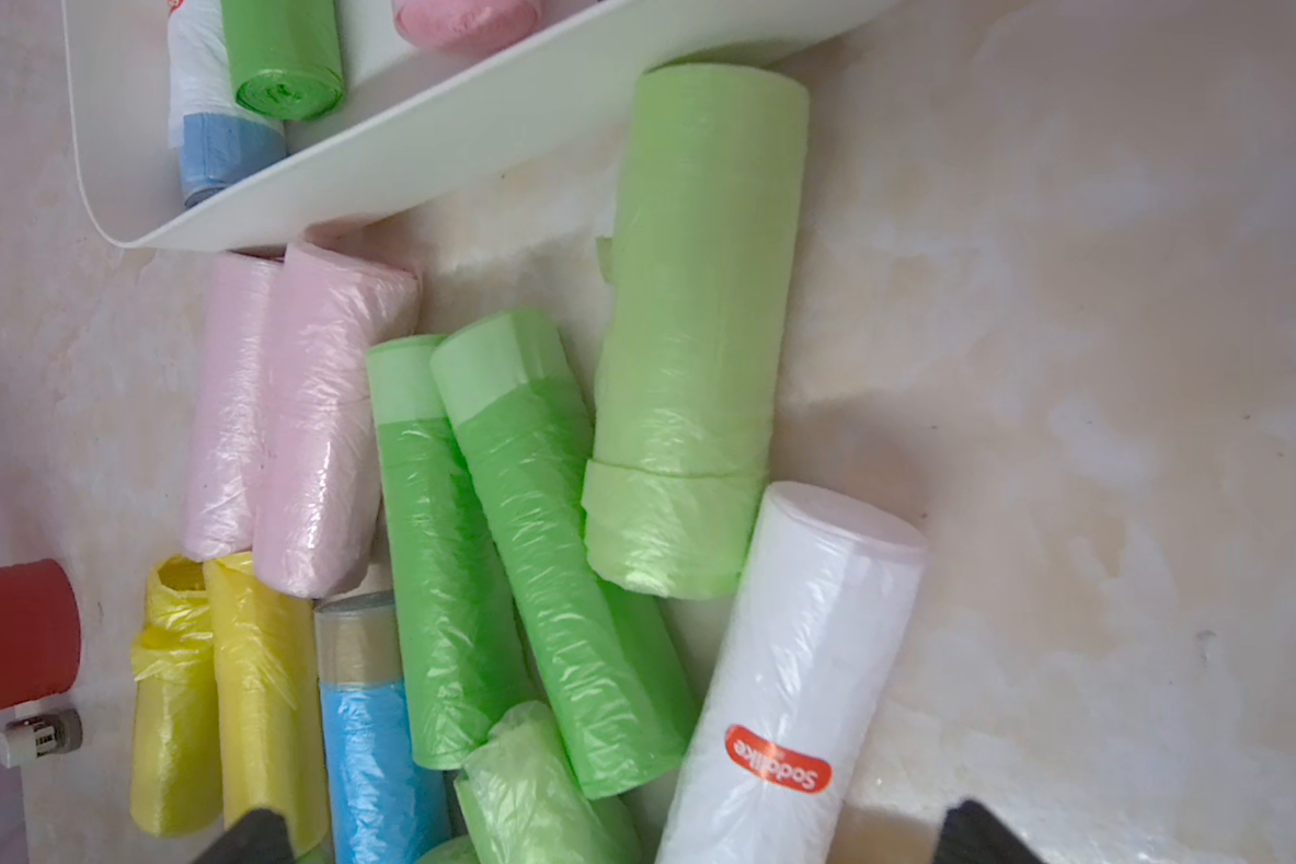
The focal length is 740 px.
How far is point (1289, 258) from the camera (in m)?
0.166
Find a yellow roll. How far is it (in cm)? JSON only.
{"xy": [262, 622], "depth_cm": 32.0}
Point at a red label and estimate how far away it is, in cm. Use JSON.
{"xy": [773, 763], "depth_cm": 19.4}
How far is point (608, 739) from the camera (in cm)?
22.3
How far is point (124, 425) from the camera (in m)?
0.469
